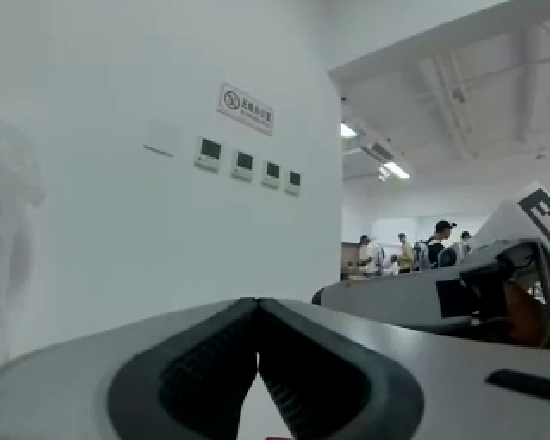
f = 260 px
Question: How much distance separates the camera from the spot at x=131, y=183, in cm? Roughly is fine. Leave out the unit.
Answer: 56

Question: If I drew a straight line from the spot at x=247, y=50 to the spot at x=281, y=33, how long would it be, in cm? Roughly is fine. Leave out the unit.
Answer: 29

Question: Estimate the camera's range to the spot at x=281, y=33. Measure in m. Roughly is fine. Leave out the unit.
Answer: 0.98

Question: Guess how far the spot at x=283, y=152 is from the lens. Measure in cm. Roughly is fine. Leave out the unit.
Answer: 95

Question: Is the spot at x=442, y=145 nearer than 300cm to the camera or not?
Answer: no

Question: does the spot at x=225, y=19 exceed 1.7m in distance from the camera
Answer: no

